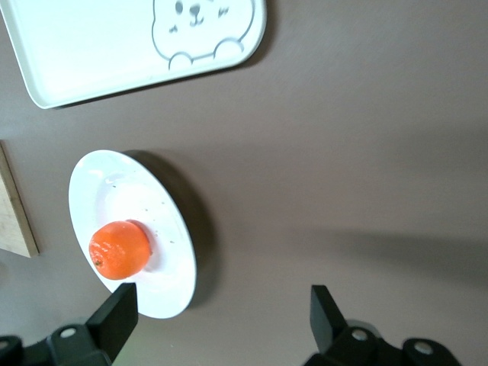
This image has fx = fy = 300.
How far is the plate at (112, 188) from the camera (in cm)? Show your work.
Real size ≈ 21.6 cm
Edge pixels: (89, 153), (175, 315)
Size in pixels = √((175 − 89)² + (315 − 153)²) = 183 px
Depth = focal length × real size / size in pixels = 300 × 21.6 / 183 = 35.4 cm
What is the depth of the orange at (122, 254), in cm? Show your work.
Real size ≈ 6.9 cm
Edge pixels: (107, 224), (132, 274)
Size in pixels = √((132 − 107)² + (274 − 224)²) = 56 px
Depth = focal length × real size / size in pixels = 300 × 6.9 / 56 = 37.0 cm
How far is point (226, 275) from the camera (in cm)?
33.7
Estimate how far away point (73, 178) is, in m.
0.372
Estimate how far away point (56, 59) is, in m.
0.378
